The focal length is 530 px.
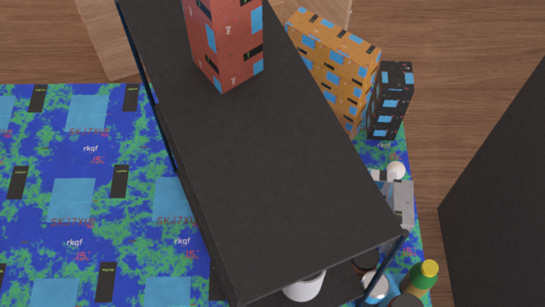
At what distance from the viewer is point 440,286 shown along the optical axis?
2.015 m

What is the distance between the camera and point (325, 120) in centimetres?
67.5

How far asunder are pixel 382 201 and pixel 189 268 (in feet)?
2.077

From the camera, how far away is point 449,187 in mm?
2215

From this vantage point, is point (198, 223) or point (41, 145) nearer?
point (198, 223)

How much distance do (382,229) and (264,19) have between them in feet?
1.132

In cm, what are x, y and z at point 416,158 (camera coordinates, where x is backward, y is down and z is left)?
(-228.3, 2.0, -61.9)

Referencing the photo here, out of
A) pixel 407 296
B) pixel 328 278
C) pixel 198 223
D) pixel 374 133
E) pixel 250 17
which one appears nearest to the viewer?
pixel 250 17

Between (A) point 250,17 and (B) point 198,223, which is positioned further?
(B) point 198,223

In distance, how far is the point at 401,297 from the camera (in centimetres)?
98.5

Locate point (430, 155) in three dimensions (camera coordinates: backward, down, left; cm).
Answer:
(-228.9, 0.9, -68.4)

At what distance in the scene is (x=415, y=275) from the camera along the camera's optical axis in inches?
40.01

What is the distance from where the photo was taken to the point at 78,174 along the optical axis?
1249mm

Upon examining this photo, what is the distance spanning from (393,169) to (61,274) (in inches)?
30.13

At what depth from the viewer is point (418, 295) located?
1069 mm

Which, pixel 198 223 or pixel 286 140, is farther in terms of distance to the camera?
pixel 198 223

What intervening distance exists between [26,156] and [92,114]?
0.182m

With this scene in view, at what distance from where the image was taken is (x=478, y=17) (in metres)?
2.674

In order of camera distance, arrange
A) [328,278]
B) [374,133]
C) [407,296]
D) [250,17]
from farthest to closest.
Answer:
[374,133] > [407,296] > [328,278] > [250,17]

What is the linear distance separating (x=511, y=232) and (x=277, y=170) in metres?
1.122

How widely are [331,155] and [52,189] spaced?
2.705 feet

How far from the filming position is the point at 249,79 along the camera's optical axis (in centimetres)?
70.6

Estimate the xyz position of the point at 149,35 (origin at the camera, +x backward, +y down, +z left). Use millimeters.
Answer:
(-741, -164, 172)
